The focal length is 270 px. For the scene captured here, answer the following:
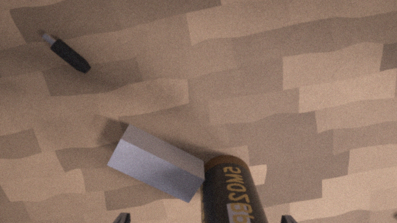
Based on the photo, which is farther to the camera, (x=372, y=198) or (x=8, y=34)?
(x=372, y=198)

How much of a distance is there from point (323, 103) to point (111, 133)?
0.645ft

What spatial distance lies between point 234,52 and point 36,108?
184mm

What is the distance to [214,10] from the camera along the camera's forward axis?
219 mm

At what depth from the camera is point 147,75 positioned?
0.774ft

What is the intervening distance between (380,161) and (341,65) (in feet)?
0.363

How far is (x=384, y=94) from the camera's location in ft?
0.803

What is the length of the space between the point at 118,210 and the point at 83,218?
4.0 centimetres

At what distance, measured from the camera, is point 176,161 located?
0.772ft

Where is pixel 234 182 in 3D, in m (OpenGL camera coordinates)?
(0.029, -0.058, -0.220)

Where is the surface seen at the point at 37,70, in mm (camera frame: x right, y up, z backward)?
(-139, 35, -233)

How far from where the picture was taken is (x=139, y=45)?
0.746 ft

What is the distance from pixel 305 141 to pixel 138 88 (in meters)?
0.164

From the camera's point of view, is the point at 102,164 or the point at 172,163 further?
the point at 102,164

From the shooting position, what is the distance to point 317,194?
28.0cm

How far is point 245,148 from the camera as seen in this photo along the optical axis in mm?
261

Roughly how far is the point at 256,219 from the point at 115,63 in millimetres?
166

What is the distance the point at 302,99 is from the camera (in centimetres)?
24.5

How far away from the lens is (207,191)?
0.737ft

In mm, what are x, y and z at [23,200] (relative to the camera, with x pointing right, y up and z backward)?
(-181, -92, -278)
